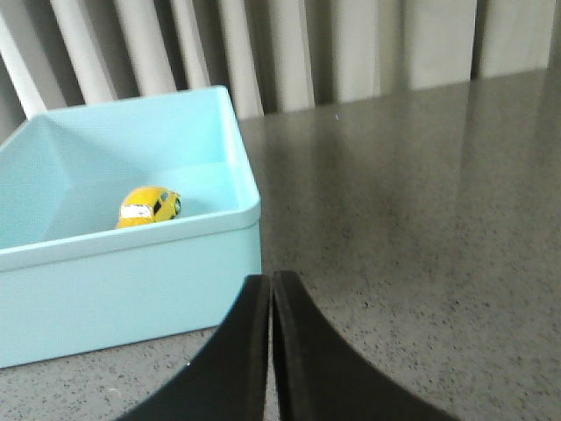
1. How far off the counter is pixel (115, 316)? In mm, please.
~33 mm.
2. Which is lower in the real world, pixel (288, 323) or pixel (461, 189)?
Pixel (461, 189).
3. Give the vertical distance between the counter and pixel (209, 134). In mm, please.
~42 mm.
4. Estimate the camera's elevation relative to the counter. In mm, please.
~244 mm.
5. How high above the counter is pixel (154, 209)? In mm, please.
~34 mm.
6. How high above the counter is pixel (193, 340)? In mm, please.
~0 mm.
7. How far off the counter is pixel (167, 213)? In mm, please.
~17 mm.
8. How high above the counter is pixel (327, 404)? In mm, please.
~187 mm.
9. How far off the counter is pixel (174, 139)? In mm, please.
~44 mm.
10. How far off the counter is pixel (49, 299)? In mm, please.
~60 mm.
